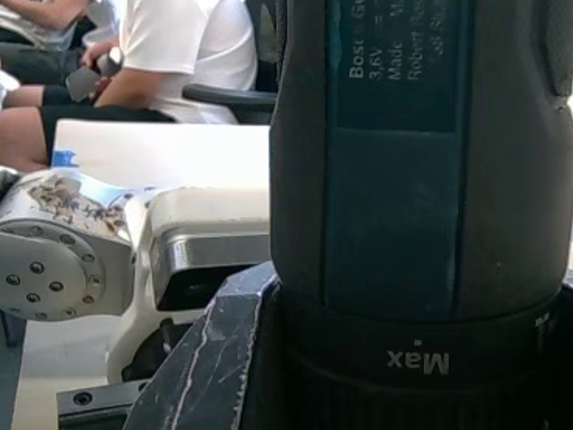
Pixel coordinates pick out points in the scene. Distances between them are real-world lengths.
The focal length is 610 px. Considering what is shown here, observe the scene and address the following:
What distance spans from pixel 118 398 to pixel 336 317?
0.169m

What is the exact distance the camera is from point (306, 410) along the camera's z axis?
8.1cm

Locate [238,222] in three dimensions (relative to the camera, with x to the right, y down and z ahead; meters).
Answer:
(-0.015, 0.002, 0.203)

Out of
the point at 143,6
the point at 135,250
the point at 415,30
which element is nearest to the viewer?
the point at 415,30

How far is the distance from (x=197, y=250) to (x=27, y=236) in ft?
0.398

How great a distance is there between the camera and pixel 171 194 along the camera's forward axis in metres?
0.200

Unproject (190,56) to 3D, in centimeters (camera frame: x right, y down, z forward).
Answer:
(-21.2, -35.6, 140.1)

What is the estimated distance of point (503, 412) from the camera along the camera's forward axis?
0.073 m

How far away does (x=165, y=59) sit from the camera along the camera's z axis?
1.381 m

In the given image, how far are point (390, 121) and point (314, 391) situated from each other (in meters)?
0.036

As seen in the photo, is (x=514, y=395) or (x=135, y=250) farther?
(x=135, y=250)

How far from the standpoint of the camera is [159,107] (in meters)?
1.416

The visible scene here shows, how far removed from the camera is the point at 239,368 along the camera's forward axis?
0.216 feet

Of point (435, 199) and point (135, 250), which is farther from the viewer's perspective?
point (135, 250)

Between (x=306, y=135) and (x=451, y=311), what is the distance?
0.026 meters

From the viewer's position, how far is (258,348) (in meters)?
0.070

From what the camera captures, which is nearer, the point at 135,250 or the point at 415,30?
the point at 415,30

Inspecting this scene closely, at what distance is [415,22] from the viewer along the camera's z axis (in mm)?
62

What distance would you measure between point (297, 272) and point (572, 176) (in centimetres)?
3.5

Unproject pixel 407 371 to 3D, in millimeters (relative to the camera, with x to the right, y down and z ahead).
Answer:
(14, 18, 71)

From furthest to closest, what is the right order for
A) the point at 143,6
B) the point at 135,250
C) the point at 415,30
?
the point at 143,6, the point at 135,250, the point at 415,30

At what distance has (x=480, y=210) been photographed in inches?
2.56
